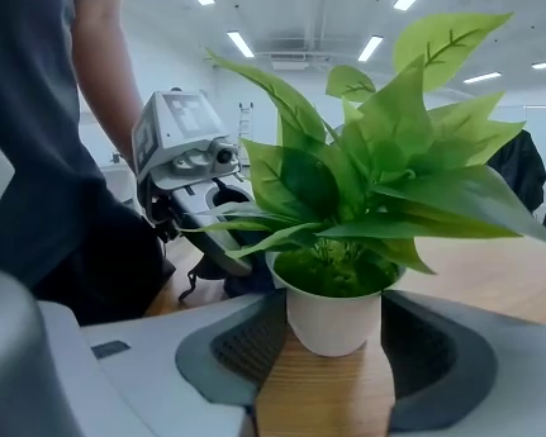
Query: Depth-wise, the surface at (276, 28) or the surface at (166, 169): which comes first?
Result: The surface at (166, 169)
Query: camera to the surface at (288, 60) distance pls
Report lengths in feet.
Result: 12.5 ft
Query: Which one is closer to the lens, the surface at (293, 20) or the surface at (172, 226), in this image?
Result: The surface at (172, 226)
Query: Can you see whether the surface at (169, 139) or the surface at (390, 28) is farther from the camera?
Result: The surface at (390, 28)
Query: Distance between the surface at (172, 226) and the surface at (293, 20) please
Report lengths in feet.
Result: 15.0 ft
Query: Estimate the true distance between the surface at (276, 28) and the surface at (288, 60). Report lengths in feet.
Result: 3.0 ft
